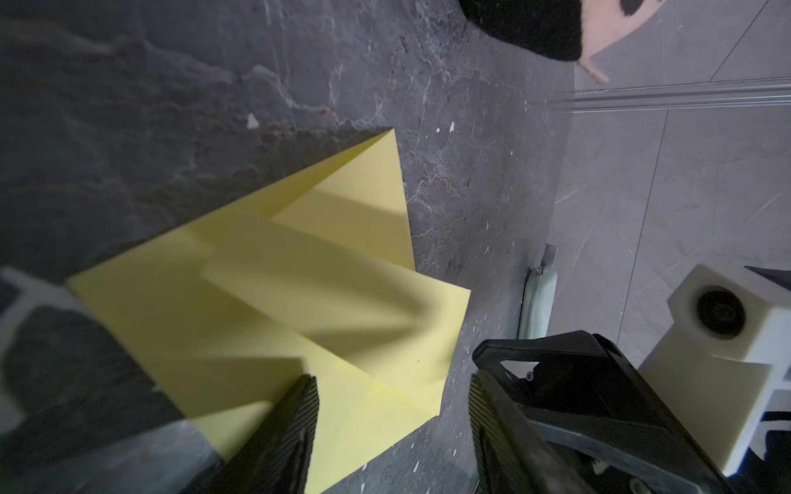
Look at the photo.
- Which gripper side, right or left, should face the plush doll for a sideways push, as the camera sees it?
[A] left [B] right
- [B] right
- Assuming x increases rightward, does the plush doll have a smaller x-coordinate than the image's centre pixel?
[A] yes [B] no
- [B] no
